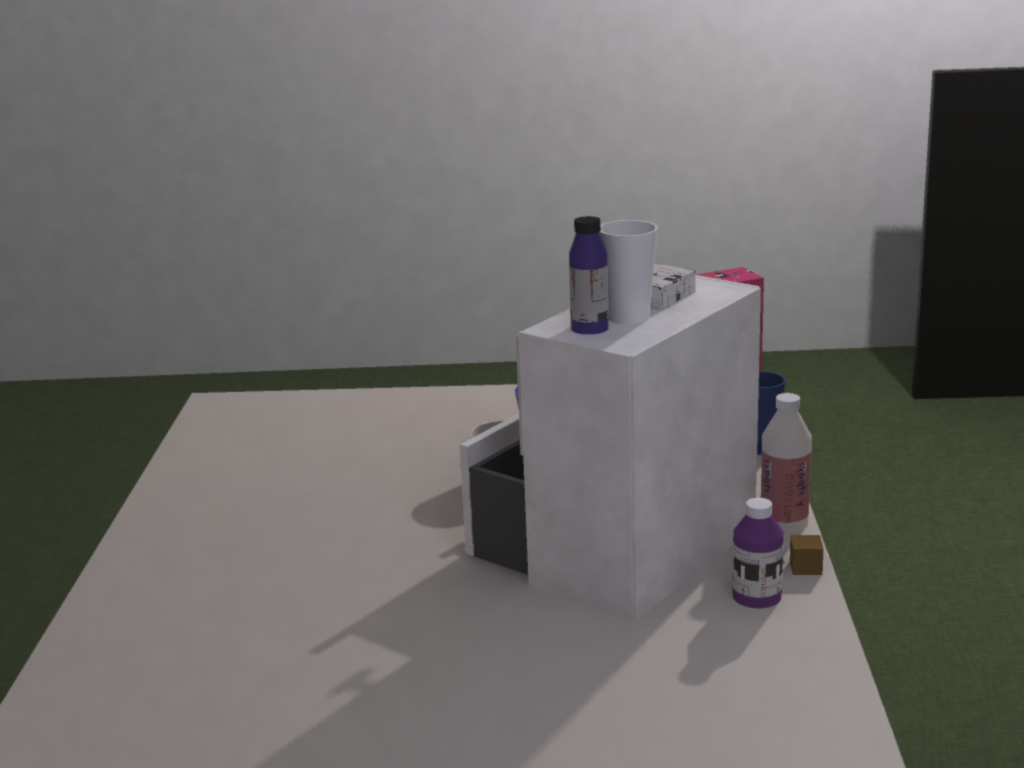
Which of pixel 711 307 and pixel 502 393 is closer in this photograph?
pixel 711 307

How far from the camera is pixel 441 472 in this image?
214.4 centimetres

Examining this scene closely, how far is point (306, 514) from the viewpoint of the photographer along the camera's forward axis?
2.034 metres

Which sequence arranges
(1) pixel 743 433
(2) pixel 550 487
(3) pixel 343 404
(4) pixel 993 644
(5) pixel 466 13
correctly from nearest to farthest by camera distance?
(2) pixel 550 487, (1) pixel 743 433, (3) pixel 343 404, (4) pixel 993 644, (5) pixel 466 13

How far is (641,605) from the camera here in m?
1.740

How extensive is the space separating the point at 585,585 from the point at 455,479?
1.335 feet

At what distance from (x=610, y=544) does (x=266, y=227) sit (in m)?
3.179

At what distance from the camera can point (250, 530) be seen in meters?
1.995

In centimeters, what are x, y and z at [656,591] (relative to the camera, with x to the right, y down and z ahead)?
(17.3, 24.8, 176.3)

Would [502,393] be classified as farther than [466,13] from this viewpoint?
No

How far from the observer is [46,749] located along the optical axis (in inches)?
60.70

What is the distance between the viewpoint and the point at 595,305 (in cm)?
167.5

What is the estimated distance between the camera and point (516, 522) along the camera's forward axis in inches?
71.65

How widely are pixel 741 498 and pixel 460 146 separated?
2882 mm

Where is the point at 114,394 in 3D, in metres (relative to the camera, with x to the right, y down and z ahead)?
(-1.276, 0.034, 4.726)

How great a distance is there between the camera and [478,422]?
231.2 cm

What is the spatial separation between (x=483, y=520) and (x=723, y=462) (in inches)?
12.18
